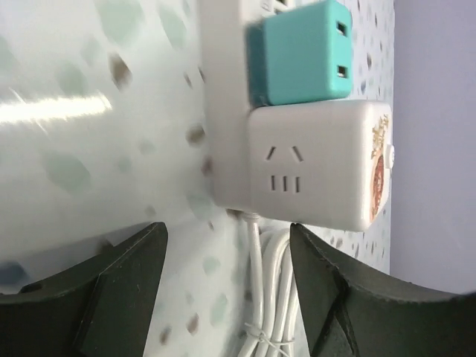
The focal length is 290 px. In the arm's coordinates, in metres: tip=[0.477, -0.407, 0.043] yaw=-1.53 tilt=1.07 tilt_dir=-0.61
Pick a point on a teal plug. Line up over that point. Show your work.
Teal plug: at (308, 39)
Where the gripper would land: (191, 220)
Error right in the image ≈ 0.007 m
Error up in the image ≈ 0.086 m
Image right, in the arm's axes = (cos(yaw), sin(yaw)) = (cos(-1.53), sin(-1.53)) = (0.041, -0.999)
Image up, in the arm's axes = (-sin(yaw), cos(yaw)) = (0.999, 0.041)
Move = error right · image right + error up · image up = 0.007 · (0.041, -0.999) + 0.086 · (0.999, 0.041) = (0.086, -0.003) m
Goal = tip + move = (0.477, -0.407) + (0.086, -0.003) = (0.563, -0.410) m
Distance to move = √(0.086² + (-0.003)²) = 0.086 m
Lined up already (within 0.02 m)? 0.086 ≥ 0.02, so no
